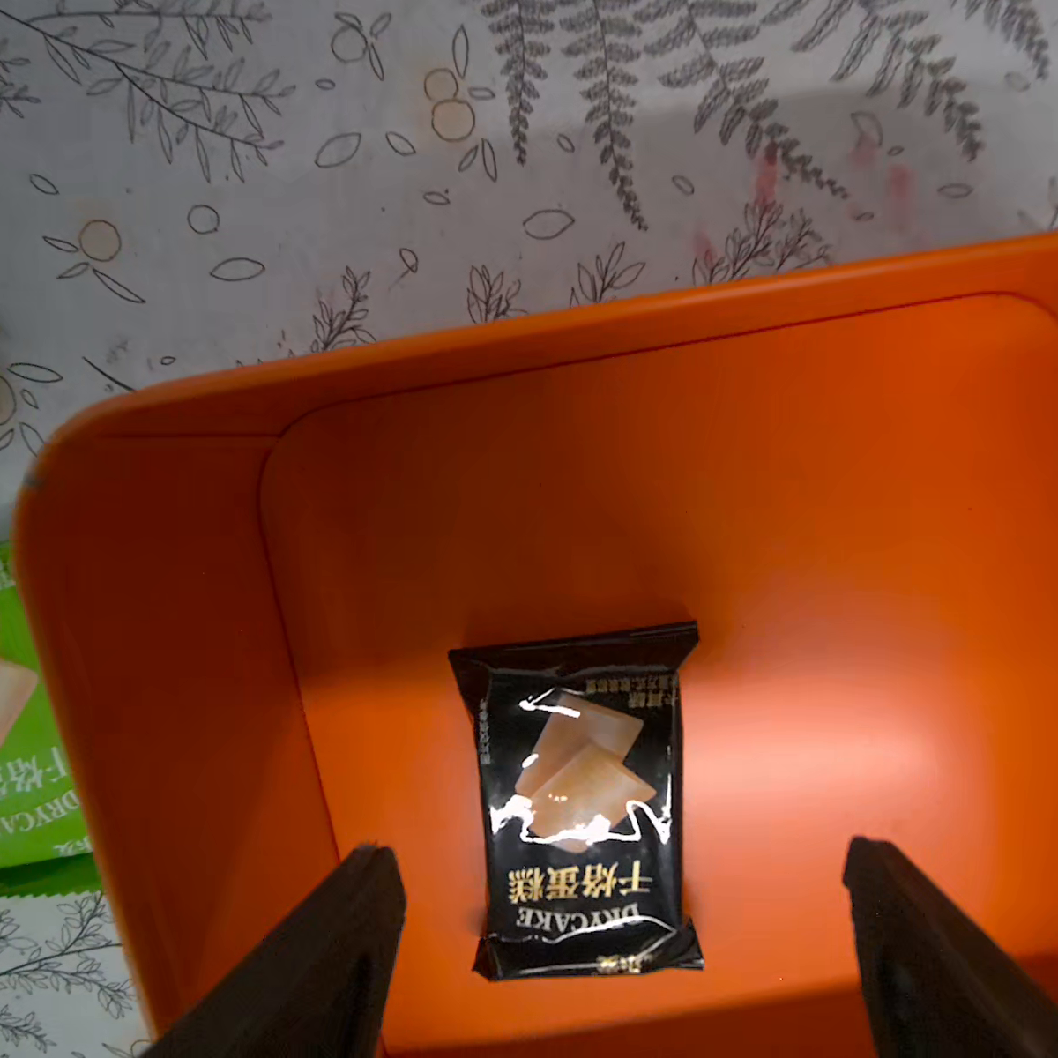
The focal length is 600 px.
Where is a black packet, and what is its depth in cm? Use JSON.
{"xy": [569, 703], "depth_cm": 12.5}
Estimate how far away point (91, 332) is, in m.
0.129
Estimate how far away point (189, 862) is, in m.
0.098
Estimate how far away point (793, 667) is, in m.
0.140
